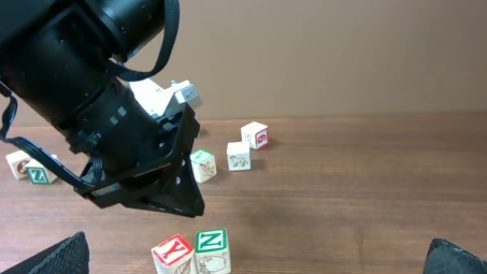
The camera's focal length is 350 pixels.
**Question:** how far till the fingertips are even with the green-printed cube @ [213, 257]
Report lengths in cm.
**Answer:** 17 cm

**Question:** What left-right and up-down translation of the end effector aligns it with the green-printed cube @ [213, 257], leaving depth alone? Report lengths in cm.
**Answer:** left: 4 cm, down: 17 cm

